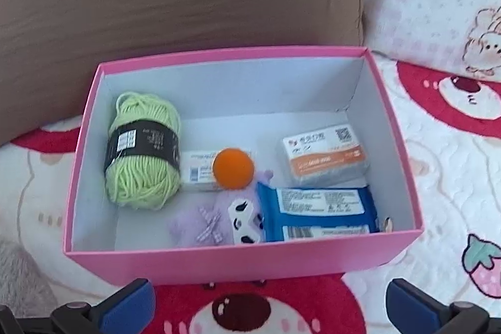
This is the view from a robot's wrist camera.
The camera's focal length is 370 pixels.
Question: Say the green yarn ball near [143, 154] is blown rightward. Does it drift toward the edge or the middle of the image?
(a) the middle
(b) the edge
Answer: a

Question: If you stuck a marker halfway between the orange-and-white packet near [323, 152] and the orange ball near [233, 169], which side of the marker would the orange ball near [233, 169] be on, right or left?
(a) right
(b) left
Answer: b

Question: If the photo were a map with north at the top, would the blue wipes pack be north of the orange-and-white packet near [323, 152]?
(a) yes
(b) no
Answer: b

Question: Which side of the orange-and-white packet near [323, 152] needs a block so the orange ball near [233, 169] can't slide sideways into it, right or left, from the camera's view?
(a) right
(b) left
Answer: b

Question: After rotating the image a quarter turn to the right, would the purple plush toy sit above or below the blue wipes pack?
(a) above
(b) below
Answer: a

Question: In Hebrew reading order, which of the blue wipes pack or the green yarn ball near [143, 154] would be read first?
(a) the green yarn ball
(b) the blue wipes pack
Answer: b

